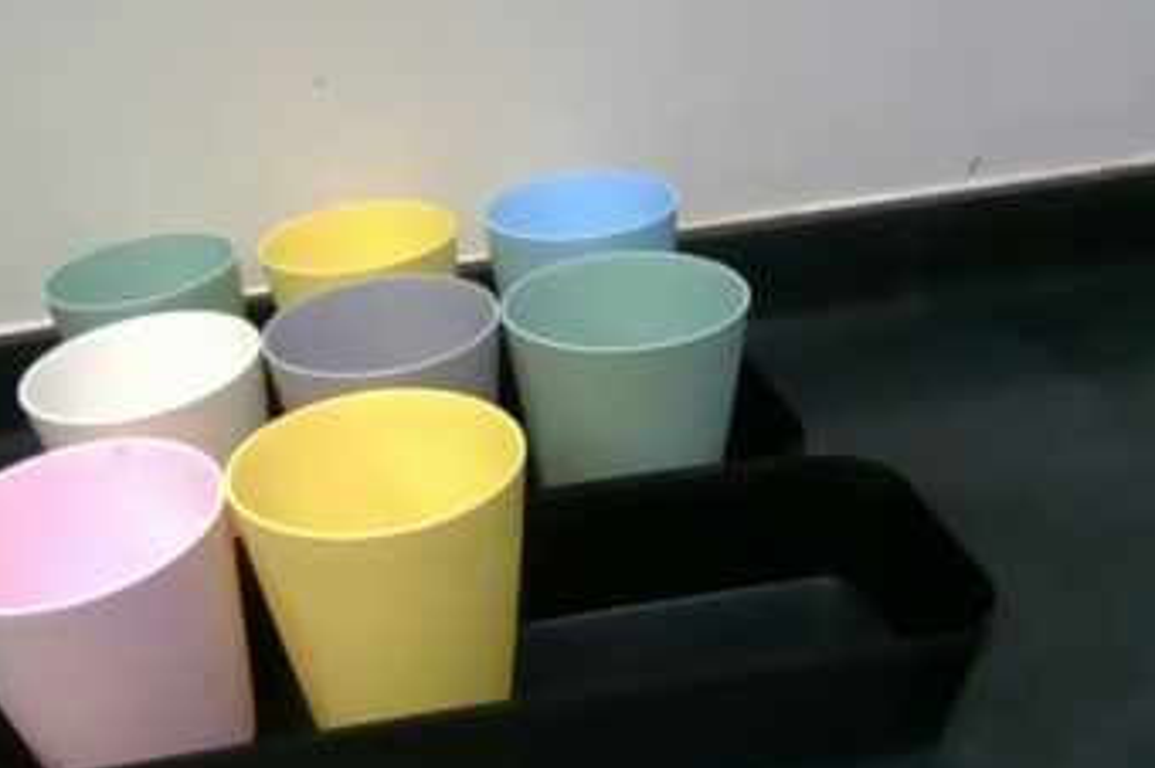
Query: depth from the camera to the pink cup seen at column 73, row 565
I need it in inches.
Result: 12.2
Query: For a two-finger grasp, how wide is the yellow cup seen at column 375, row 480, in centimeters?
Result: 6.5
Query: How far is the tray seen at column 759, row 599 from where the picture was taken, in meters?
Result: 0.357
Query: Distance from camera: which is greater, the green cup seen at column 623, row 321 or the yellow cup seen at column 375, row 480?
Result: green cup
